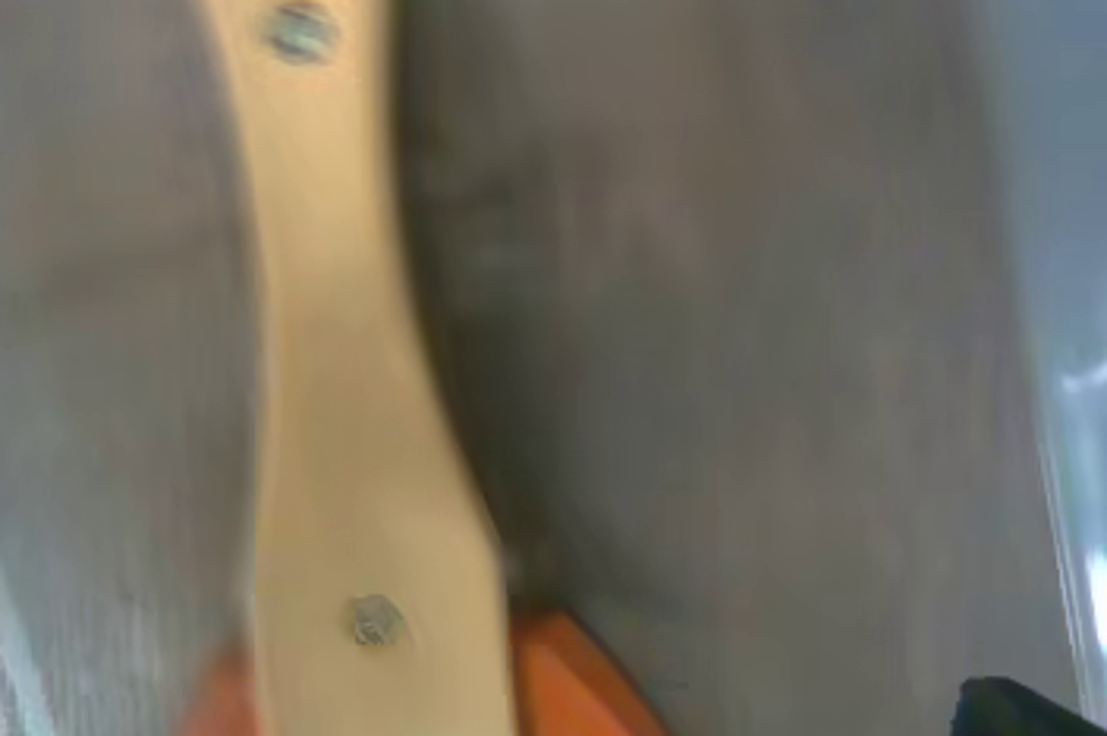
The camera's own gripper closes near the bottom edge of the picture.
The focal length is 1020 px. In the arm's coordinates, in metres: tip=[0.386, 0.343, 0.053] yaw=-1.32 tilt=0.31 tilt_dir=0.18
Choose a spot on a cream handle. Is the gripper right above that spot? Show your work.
Cream handle: pixel (382, 658)
Spot straight below the gripper: (440, 594)
Error right in the picture ≈ -0.007 m
Error up in the picture ≈ -0.008 m
Picture right, in the arm's axes = (cos(yaw), sin(yaw)) = (cos(-1.32), sin(-1.32)) = (0.248, -0.969)
Picture up, in the arm's axes = (-sin(yaw), cos(yaw)) = (0.969, 0.248)
Move = error right × picture right + error up × picture up = -0.007 × (0.248, -0.969) + (-0.008) × (0.969, 0.248) = (-0.009, 0.005) m
Target = tip + move = (0.386, 0.343) + (-0.009, 0.005) = (0.377, 0.348) m
Length of the move = √((-0.009)² + 0.005²) = 0.010 m
Lined up (within 0.02 m)? 0.010 < 0.02, so yes
